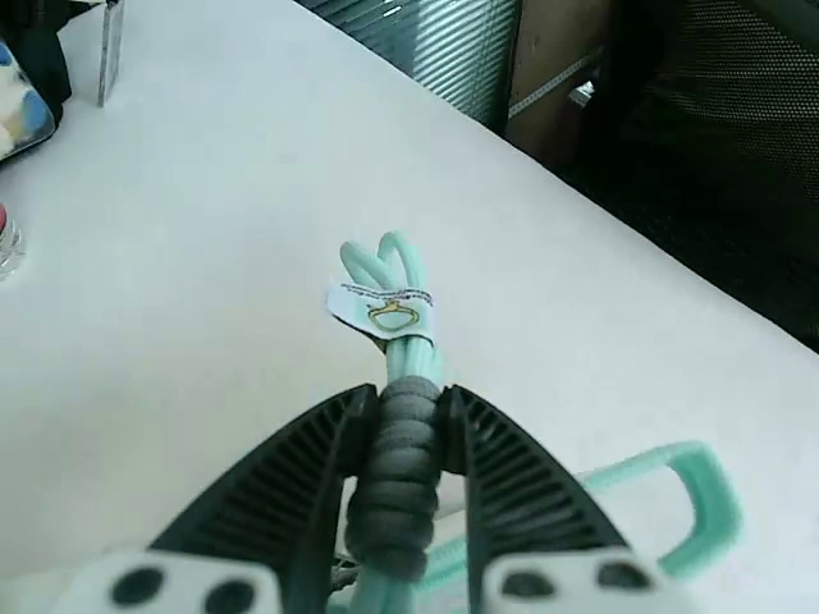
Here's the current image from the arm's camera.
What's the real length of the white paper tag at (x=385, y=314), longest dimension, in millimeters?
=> ~29 mm.
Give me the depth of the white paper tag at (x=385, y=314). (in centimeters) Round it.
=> ~15 cm.
